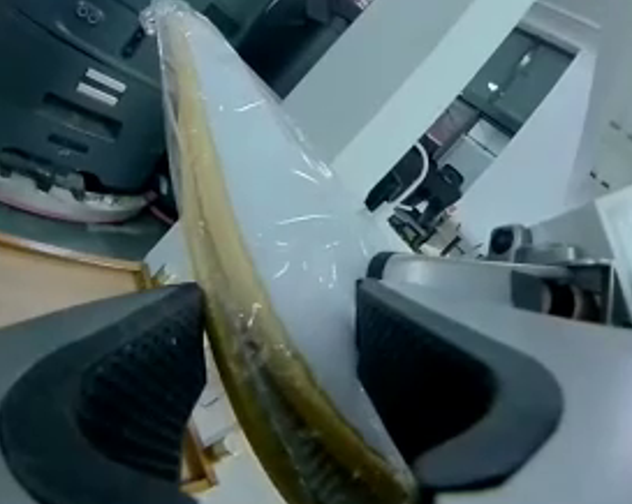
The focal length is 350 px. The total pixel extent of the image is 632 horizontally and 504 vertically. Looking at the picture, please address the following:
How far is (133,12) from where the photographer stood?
531mm

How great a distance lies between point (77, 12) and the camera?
0.472m

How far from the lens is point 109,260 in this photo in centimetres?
43.8

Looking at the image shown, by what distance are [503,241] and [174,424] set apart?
0.656 ft

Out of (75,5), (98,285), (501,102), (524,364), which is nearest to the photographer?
(524,364)

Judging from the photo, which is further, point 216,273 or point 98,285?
point 98,285

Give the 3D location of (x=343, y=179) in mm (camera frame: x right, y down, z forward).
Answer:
(63, -158, 766)

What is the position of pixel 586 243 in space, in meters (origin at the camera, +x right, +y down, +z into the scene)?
(0.141, 0.005, 0.166)

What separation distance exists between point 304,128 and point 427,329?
2.381 feet

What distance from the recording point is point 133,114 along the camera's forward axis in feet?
2.386

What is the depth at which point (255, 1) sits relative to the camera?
0.676 metres

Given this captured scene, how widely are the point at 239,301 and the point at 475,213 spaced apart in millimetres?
5985

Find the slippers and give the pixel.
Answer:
(239,213)

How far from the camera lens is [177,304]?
107mm

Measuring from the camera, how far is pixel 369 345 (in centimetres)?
12.2

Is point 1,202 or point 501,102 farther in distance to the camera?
point 501,102

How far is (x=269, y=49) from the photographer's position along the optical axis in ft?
3.332

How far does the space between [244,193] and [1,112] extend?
80.4 cm
